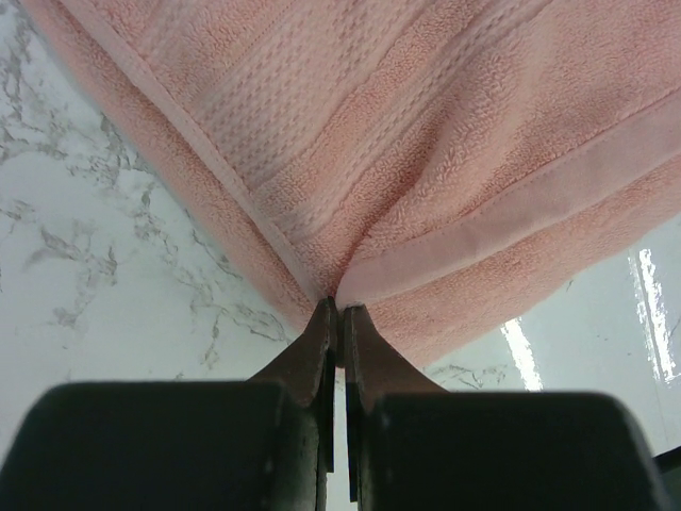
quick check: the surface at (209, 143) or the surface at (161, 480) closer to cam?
the surface at (161, 480)
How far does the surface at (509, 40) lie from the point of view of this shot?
about 12.3 centimeters
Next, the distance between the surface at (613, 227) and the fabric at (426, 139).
about 8.0 centimeters
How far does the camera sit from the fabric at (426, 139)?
about 13.4 centimeters
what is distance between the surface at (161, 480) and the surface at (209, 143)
about 11.7 centimeters
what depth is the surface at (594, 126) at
about 13.8 centimeters
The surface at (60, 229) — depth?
about 14.2 centimeters
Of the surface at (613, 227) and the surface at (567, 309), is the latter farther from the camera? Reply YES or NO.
YES
